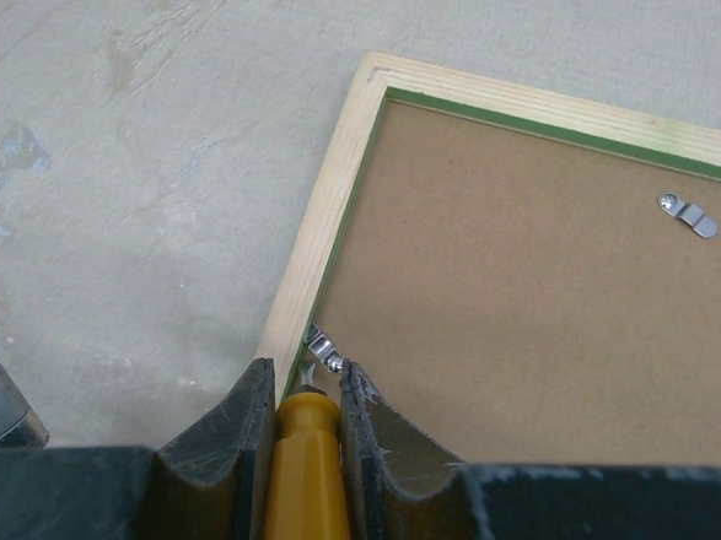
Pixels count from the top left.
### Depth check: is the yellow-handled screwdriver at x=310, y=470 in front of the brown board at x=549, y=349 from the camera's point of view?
Yep.

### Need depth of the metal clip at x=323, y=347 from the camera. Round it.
Approximately 21 centimeters.

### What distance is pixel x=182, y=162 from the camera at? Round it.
Approximately 23 centimeters.

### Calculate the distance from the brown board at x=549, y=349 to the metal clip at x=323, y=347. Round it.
Approximately 9 centimeters.

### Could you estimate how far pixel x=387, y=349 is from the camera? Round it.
Approximately 21 centimeters.

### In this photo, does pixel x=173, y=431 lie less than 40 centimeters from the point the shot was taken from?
Yep.

